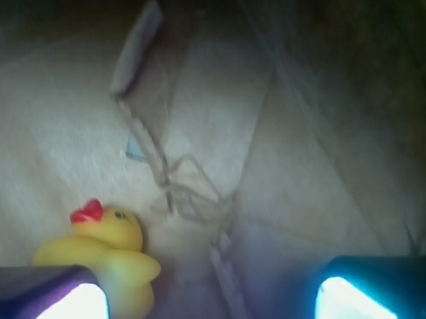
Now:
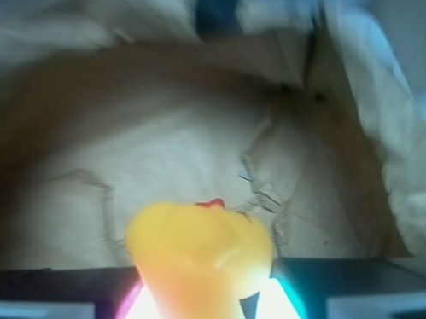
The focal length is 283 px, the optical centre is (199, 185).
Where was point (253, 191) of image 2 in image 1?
[159, 182]
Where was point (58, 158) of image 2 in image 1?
out of view
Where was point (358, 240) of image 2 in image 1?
[383, 251]
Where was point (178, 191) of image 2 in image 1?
[0, 205]
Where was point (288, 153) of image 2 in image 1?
[223, 94]
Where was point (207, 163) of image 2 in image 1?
[54, 136]
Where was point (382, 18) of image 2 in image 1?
out of view
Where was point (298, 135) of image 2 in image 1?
[237, 53]
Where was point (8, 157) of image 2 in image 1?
out of view
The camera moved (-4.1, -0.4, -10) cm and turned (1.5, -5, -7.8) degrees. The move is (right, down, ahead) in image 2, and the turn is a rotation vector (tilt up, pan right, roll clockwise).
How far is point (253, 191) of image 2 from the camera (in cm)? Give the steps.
In image 1: (159, 182)
Lens distortion: small
Corrected for the turn = (159, 182) rotated by (-1.5, 5, 7.8) degrees = (184, 186)
Disparity in x = 184 - 253 = -69 px
Pixels from centre = 184 - 199 = -15 px
Depth = (focal length × move right - pixels from centre × move ahead) / disparity = (283 × (-4.1) - (-15) × (-10)) / (-69) = (-1160.3 - 150) / (-69) = -1310.3 / (-69) = 19.0 cm
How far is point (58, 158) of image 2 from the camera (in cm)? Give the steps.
In image 1: out of view, so can't triangulate
Estimated depth ≈ 18.4 cm
